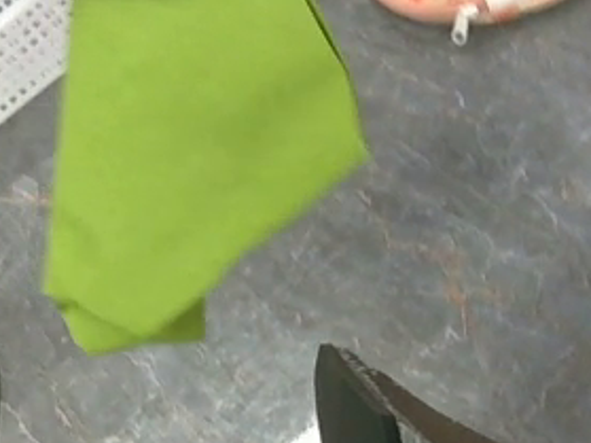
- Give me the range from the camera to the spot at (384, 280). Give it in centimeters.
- roughly 49 cm
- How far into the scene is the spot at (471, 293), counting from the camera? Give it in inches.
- roughly 19 in
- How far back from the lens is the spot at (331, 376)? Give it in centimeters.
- roughly 14 cm
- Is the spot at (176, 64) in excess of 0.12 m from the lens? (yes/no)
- yes
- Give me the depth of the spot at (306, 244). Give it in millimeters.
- roughly 509 mm
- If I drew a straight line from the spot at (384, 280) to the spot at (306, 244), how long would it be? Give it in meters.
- roughly 0.05 m
